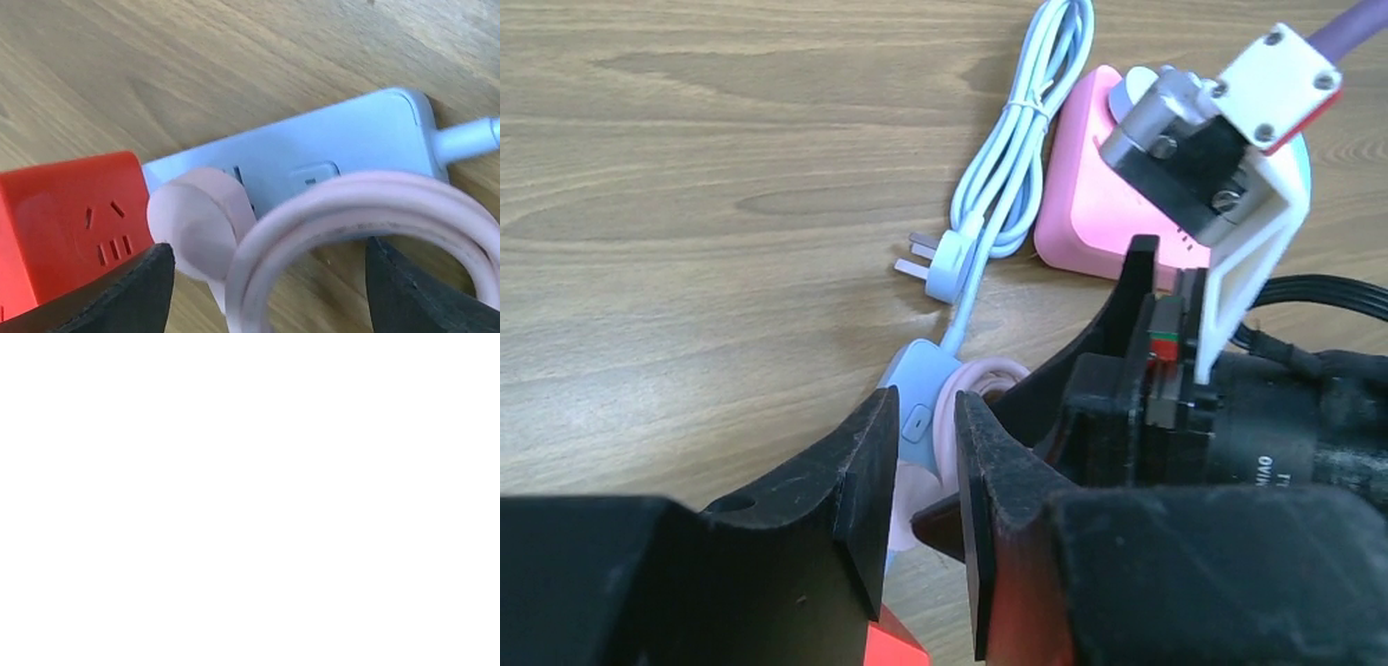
Forward distance along the gripper's pointing direction, fingertips to the pale blue plastic power strip @ (312,147)?
A) 14 millimeters B) 56 millimeters C) 28 millimeters
Answer:
C
does the gripper's pointing line pass within 10 millimeters of the pale blue plastic power strip @ (312,147)
A) No B) Yes
Answer:
A
